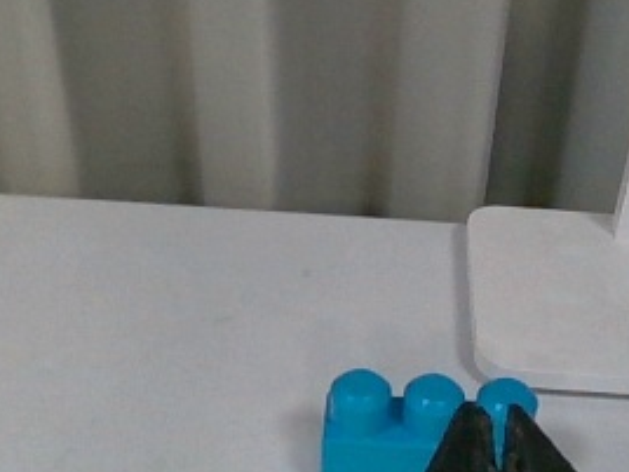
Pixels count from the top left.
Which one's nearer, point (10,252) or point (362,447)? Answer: Point (362,447)
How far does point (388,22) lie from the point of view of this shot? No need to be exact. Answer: Approx. 0.63 m
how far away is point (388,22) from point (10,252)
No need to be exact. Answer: Approx. 0.29 m
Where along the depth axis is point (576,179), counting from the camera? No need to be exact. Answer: Approx. 0.67 m
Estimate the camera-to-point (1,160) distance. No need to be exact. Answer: Approx. 0.71 m
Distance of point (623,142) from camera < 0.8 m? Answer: Yes
